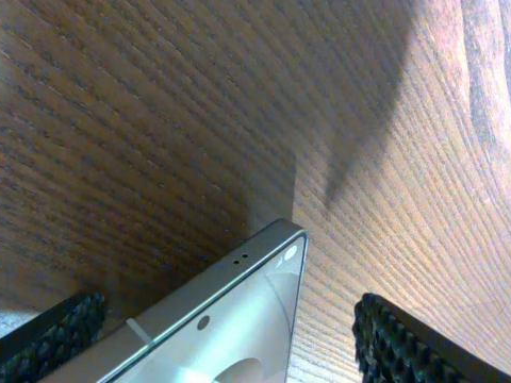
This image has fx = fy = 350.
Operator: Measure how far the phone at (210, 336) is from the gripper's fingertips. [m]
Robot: roughly 0.014 m
